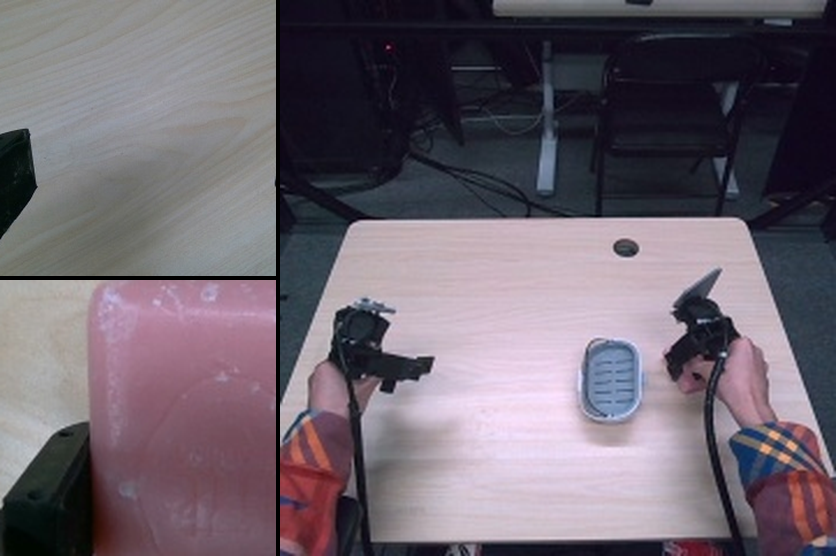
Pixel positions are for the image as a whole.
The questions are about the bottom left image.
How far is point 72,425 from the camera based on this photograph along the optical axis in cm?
11.9

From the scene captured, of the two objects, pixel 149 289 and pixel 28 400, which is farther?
pixel 28 400

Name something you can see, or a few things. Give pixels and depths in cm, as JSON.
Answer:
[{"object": "pink soap", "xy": [231, 467], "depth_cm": 7.7}]

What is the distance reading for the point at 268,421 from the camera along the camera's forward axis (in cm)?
7.5

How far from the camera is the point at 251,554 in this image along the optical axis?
0.079 meters

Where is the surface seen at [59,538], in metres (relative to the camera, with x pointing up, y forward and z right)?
(-0.019, 0.071, -0.012)

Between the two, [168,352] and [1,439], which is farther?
[1,439]

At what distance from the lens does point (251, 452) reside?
76mm

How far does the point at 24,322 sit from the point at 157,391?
0.054 metres

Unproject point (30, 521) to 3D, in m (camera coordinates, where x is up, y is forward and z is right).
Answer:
(-0.016, 0.071, -0.016)

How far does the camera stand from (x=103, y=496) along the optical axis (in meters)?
0.083

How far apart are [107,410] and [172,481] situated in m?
0.017

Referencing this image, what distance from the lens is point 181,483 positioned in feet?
0.259

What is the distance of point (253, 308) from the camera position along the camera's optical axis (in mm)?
72

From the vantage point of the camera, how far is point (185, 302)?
74 mm

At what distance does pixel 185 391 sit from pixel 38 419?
0.055 meters
